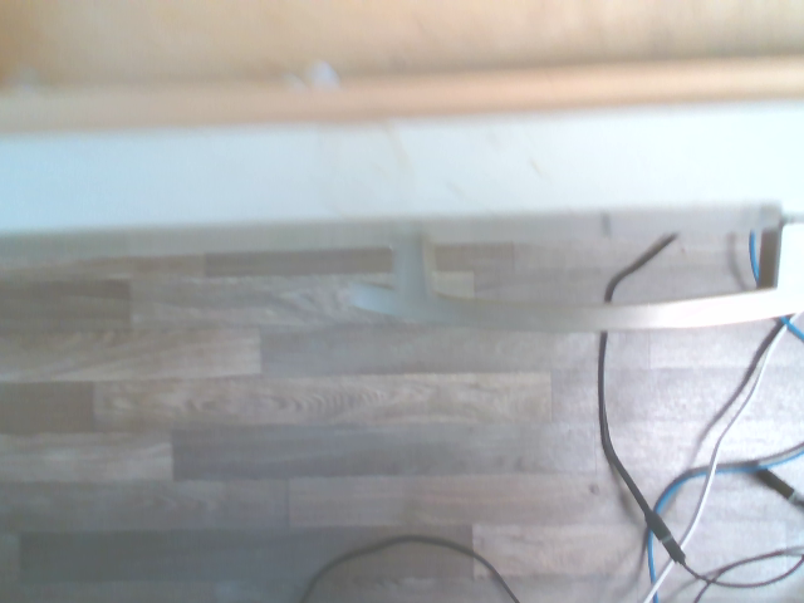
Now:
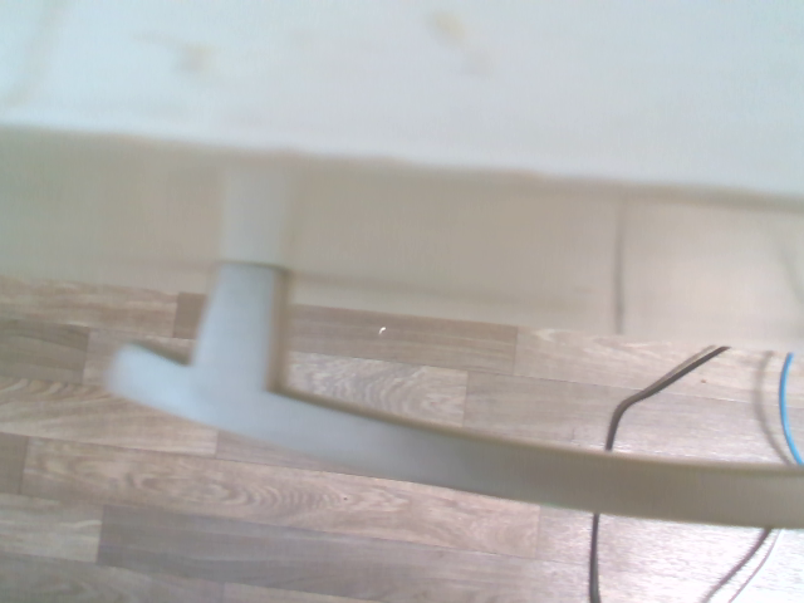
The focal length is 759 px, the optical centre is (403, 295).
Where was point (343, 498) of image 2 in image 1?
[380, 394]
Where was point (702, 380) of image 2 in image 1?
[682, 249]
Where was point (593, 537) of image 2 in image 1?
[600, 396]
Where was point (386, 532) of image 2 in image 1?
[421, 418]
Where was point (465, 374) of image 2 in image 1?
[471, 274]
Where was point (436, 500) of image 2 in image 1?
[461, 385]
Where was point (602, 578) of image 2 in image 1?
[611, 429]
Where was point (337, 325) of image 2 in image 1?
[351, 246]
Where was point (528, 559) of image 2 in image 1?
[546, 423]
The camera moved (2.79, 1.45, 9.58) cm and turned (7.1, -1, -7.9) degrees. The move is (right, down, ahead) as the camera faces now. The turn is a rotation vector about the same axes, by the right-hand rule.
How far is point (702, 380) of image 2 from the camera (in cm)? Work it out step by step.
Same point in image 1: (682, 249)
Lens distortion: small
Corrected for the turn = (682, 249) rotated by (-7.1, 1, 7.9) degrees = (695, 383)
Disparity in x = 695 - 702 = -7 px, too small to triangulate
Estimated depth ≈ 85.9 cm
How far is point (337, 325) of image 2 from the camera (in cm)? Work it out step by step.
Same point in image 1: (351, 246)
Lens distortion: small
Corrected for the turn = (351, 246) rotated by (-7.1, 1, 7.9) degrees = (365, 334)
Disparity in x = 365 - 337 = 28 px
Pixels from centre = 365 - 403 = -38 px
Depth = (focal length · move right - pixels from centre · move ahead) / disparity = (759 · 2.79 - (-38) · 9.58) / 28 = (2117.61 - (-364.04)) / 28 = 2481.65 / 28 = 88.6 cm
